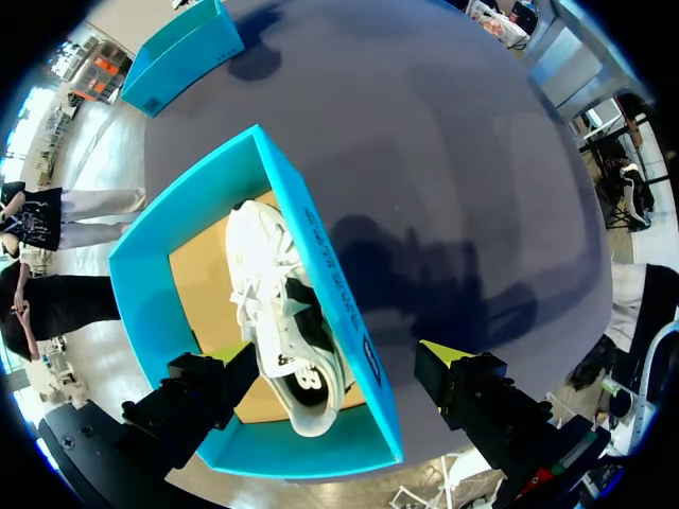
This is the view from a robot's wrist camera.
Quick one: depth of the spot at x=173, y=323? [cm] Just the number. 29.2
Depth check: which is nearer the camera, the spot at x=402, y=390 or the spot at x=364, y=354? spot at x=364, y=354
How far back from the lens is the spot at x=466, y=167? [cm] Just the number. 28.2
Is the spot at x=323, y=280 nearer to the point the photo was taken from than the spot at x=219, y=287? yes
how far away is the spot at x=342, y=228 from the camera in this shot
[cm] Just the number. 30.3
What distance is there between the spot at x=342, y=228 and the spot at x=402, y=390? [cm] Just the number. 26.4
